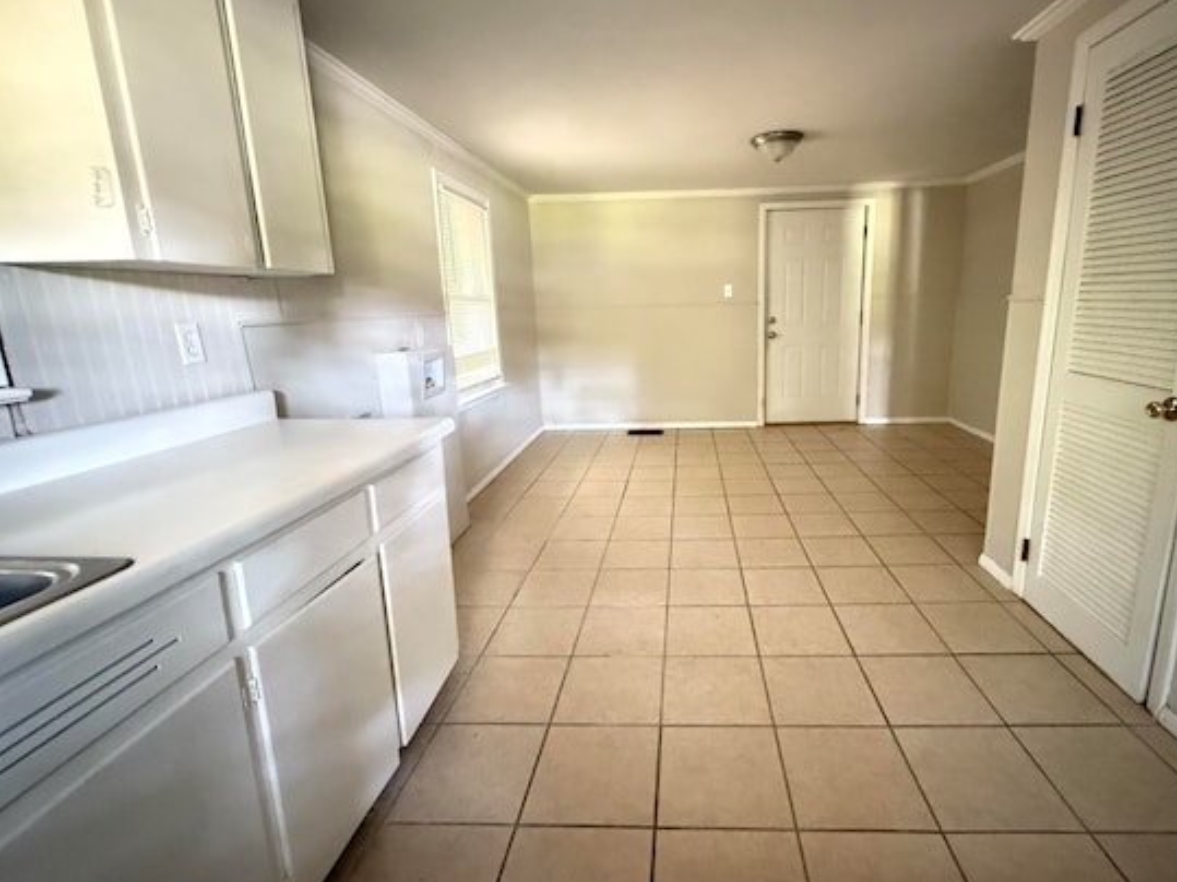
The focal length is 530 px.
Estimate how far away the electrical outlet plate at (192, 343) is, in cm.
152.1
